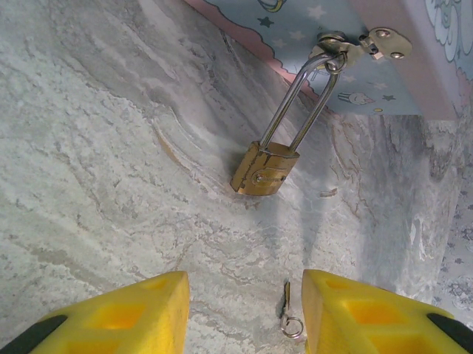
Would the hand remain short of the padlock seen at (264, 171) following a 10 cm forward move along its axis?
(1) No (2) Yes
1
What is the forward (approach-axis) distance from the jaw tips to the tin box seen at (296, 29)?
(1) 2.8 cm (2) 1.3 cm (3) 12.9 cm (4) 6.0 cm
4
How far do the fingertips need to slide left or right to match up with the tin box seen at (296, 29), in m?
0.020 m to the right
